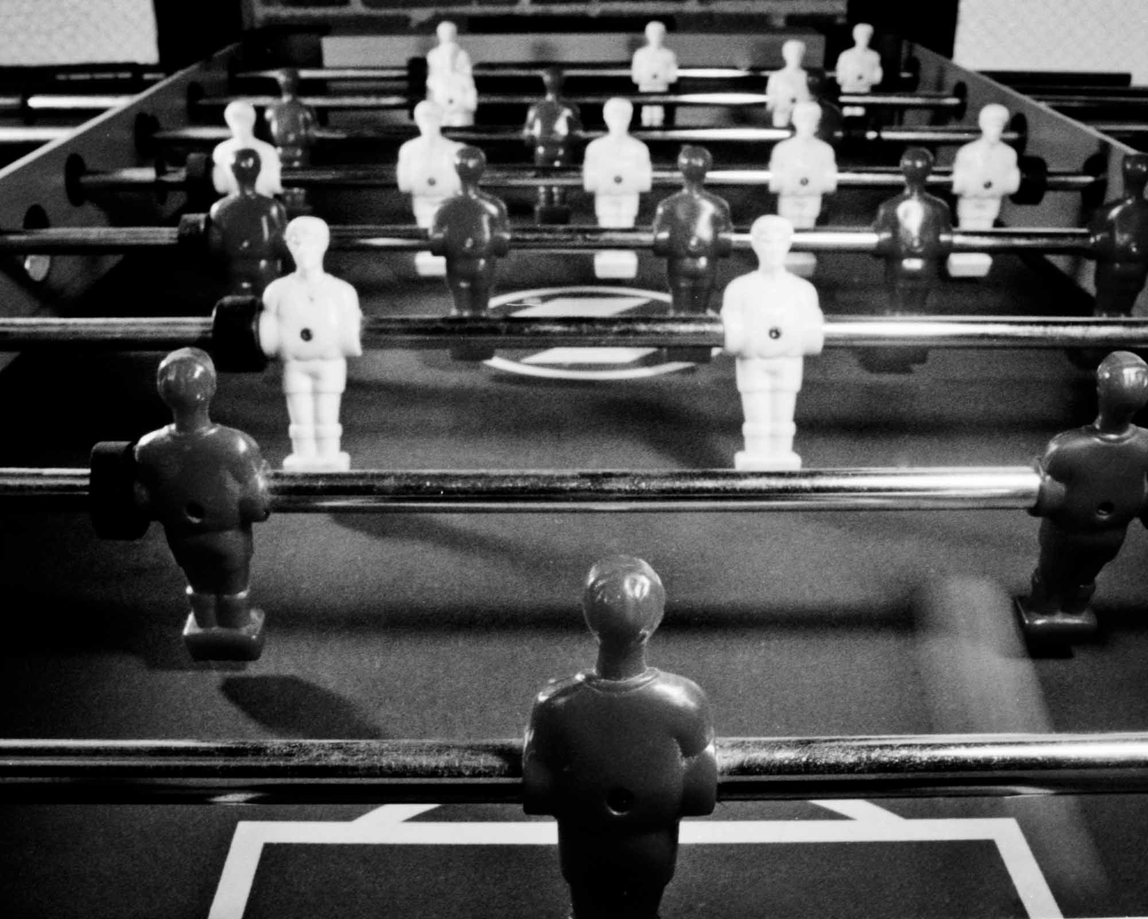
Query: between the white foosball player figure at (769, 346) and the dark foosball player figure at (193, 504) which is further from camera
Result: the white foosball player figure
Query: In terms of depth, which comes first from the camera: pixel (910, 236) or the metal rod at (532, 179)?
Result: pixel (910, 236)
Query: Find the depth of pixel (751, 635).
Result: about 825 millimeters
